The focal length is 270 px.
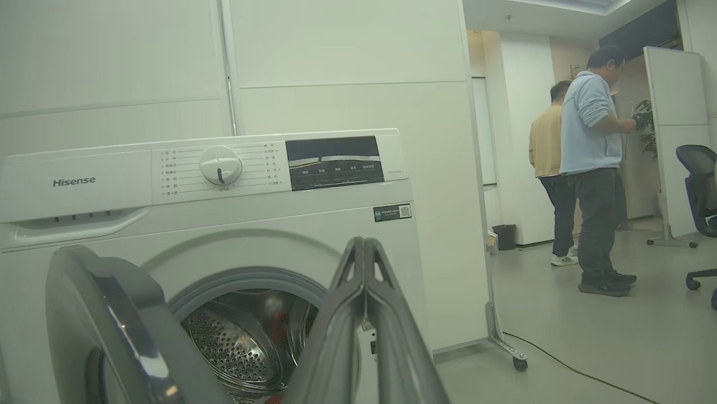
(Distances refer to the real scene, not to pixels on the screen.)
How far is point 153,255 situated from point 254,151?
6.93 inches

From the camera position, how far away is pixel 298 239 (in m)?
0.383

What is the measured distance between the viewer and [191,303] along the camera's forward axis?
1.155ft

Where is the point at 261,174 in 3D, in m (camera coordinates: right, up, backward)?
(-0.133, 0.058, -0.374)

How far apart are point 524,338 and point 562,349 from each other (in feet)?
0.492

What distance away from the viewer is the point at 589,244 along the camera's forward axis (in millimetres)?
1712

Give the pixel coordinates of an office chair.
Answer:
(697,186)

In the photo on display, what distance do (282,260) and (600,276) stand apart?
2.088 meters

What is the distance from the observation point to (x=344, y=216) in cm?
40.5

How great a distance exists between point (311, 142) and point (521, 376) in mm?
1129

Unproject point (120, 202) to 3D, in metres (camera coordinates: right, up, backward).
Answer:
(-0.287, 0.017, -0.321)

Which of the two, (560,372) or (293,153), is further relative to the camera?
(560,372)

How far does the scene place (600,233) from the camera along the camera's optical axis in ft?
5.450

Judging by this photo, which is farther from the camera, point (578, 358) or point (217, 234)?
point (578, 358)

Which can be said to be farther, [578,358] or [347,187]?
[578,358]

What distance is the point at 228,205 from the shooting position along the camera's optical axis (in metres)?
0.357

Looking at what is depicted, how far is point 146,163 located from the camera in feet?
1.086

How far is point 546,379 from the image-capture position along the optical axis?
3.164 ft
